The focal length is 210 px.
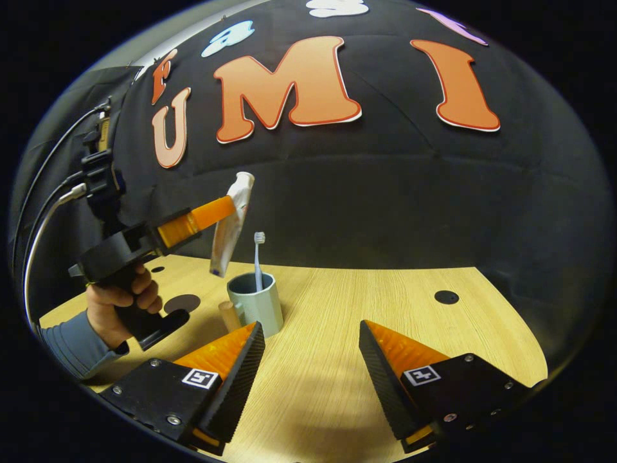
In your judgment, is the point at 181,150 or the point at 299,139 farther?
the point at 181,150

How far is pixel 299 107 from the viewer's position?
362 millimetres

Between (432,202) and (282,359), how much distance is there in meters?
0.436

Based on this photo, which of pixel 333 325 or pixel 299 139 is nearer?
pixel 333 325

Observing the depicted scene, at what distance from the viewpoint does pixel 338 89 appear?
0.315 metres

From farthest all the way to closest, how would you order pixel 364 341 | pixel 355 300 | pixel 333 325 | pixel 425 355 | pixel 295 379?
pixel 355 300 > pixel 333 325 > pixel 295 379 > pixel 364 341 > pixel 425 355

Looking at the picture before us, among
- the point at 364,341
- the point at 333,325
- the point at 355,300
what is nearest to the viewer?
the point at 364,341

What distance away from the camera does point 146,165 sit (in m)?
0.621

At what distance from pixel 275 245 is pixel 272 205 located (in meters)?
0.133

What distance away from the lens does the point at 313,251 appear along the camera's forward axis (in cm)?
53.5

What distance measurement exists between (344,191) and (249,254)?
0.364 meters

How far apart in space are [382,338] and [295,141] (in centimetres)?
43.0

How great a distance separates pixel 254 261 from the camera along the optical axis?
62.3 cm

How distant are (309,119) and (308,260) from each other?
1.300 ft

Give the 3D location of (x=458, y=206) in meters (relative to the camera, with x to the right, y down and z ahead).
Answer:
(0.322, -0.065, 0.353)

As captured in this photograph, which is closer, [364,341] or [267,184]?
[364,341]

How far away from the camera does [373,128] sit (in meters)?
0.343

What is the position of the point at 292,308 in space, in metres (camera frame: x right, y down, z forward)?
(-0.032, 0.177, 0.388)

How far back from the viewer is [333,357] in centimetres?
24.8

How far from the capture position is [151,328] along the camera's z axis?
0.548 feet

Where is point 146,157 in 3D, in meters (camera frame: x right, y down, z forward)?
(-0.675, -0.361, 0.606)

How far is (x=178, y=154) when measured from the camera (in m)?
0.534

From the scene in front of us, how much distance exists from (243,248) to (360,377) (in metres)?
0.518
